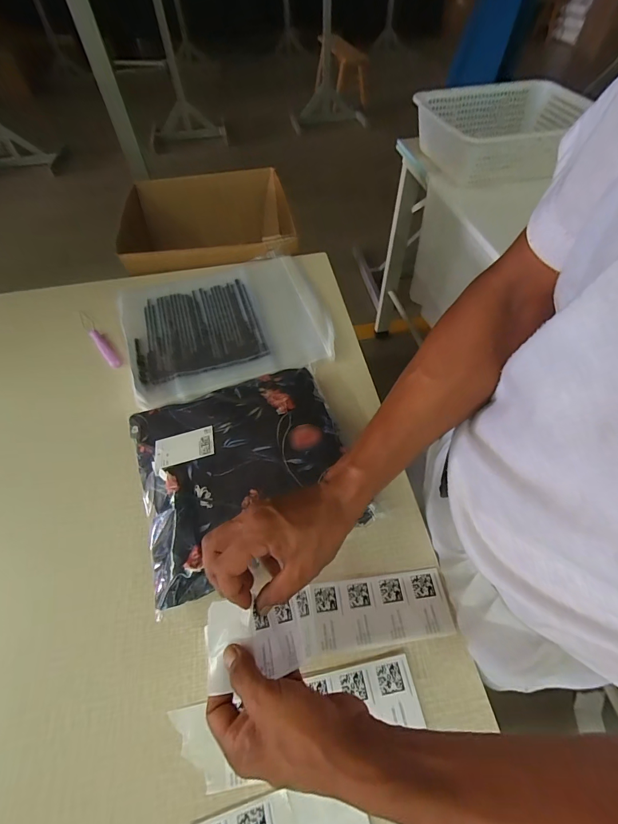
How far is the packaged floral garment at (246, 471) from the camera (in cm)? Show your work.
Edges: (145, 508), (343, 451)
True span ~ 26.7 cm
Span in pixels = sqrt((343 - 145)**2 + (508 - 451)**2) = 206 px
Focal length ~ 370 px
Distance from the camera = focal length * true span / span in pixels = 370 * 26.7 / 206 = 48.0 cm
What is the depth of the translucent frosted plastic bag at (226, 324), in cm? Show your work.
Edges: (127, 353), (324, 307)
True span ~ 37.3 cm
Span in pixels = sqrt((324 - 127)**2 + (353 - 307)**2) = 202 px
Distance from the camera = focal length * true span / span in pixels = 370 * 37.3 / 202 = 68.3 cm
